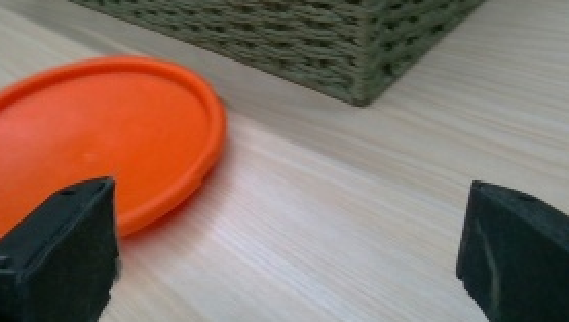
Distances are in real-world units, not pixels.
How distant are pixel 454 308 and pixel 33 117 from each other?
236mm

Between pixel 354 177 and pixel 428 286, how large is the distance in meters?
0.06

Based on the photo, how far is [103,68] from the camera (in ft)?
0.88

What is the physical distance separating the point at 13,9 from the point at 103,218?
0.43 m

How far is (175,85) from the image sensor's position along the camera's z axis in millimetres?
258

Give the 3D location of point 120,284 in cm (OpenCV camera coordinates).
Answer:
(-6.9, 5.2, 18.0)

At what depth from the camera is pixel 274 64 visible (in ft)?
0.90

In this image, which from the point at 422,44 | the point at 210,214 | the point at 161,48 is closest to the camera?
the point at 210,214

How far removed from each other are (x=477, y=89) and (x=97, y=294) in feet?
0.74

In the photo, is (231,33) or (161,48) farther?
(161,48)

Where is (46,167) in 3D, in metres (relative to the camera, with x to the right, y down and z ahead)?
(-0.127, 0.003, 0.226)

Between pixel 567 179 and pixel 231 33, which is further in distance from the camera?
pixel 231 33

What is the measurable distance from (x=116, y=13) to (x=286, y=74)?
18.2 cm

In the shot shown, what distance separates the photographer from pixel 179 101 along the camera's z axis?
0.817 ft

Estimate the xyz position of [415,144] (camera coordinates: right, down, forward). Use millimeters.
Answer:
(63, -8, 224)

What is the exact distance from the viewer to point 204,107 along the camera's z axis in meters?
0.24

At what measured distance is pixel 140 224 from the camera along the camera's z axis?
0.613 ft

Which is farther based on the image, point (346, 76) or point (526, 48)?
point (526, 48)

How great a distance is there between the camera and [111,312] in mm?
171

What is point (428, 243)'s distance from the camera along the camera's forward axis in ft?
0.60

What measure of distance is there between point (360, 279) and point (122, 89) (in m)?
0.18

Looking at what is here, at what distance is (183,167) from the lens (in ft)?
0.70

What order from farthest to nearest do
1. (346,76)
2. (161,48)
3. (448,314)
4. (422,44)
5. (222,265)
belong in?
(161,48)
(422,44)
(346,76)
(222,265)
(448,314)
